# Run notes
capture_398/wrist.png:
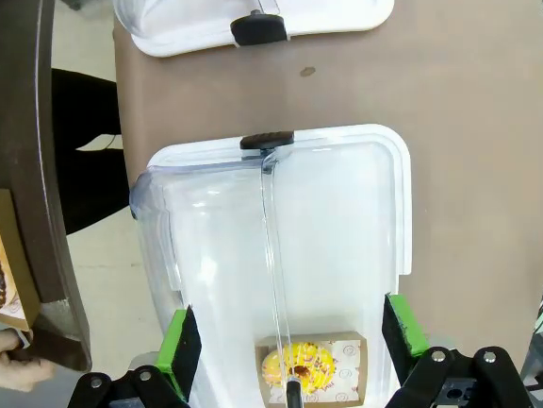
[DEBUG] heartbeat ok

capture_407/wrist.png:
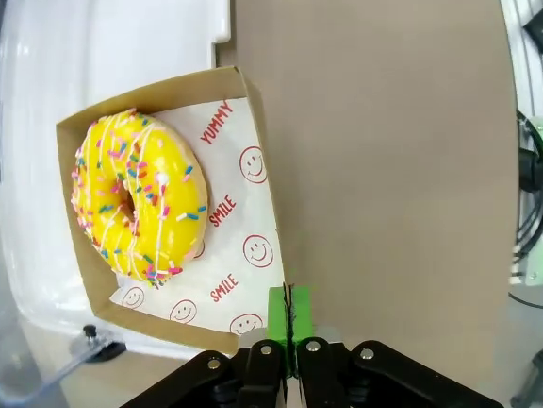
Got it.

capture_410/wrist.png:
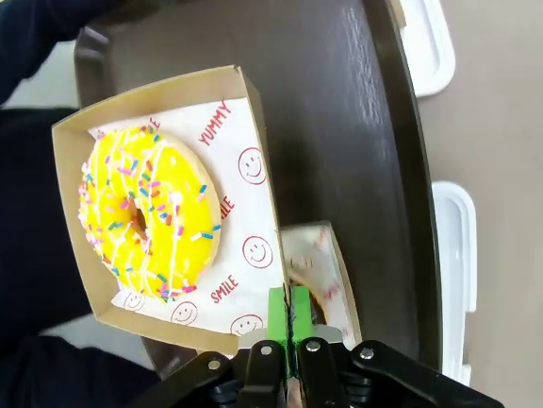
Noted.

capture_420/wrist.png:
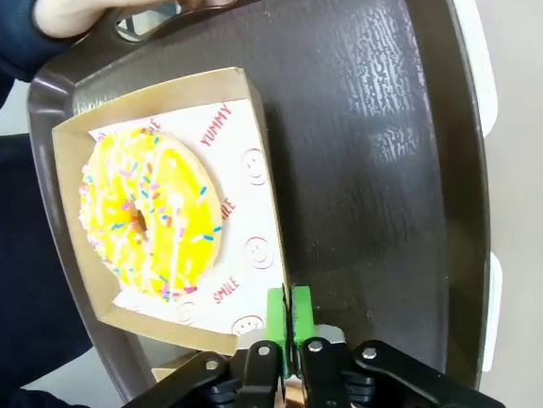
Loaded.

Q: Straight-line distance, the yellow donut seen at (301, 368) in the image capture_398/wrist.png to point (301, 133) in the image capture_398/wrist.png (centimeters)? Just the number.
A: 30.1
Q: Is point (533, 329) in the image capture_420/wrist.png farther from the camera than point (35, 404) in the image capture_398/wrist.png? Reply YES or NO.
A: NO
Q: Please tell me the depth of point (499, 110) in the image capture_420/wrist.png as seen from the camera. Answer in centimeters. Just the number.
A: 29.9
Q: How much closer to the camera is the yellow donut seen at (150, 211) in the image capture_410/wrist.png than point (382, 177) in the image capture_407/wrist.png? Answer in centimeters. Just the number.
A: 11.9
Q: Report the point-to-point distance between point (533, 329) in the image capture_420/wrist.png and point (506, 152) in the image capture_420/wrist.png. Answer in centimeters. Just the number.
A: 23.7
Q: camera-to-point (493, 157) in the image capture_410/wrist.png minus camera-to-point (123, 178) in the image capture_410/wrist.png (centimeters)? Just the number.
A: 21.3
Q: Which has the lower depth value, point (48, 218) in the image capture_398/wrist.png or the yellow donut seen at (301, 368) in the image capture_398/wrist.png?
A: point (48, 218) in the image capture_398/wrist.png
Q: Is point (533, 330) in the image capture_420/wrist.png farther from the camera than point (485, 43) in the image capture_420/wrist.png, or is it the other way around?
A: point (533, 330) in the image capture_420/wrist.png
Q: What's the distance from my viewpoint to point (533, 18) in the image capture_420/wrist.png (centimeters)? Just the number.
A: 25.6
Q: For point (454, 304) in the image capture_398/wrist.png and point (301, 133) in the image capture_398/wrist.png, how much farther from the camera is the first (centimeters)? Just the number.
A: 5.9
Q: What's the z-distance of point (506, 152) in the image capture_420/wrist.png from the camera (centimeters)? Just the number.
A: 30.6
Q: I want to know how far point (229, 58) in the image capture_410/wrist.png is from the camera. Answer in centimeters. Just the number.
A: 25.1
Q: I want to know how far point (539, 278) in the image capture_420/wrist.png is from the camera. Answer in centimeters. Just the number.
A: 31.7
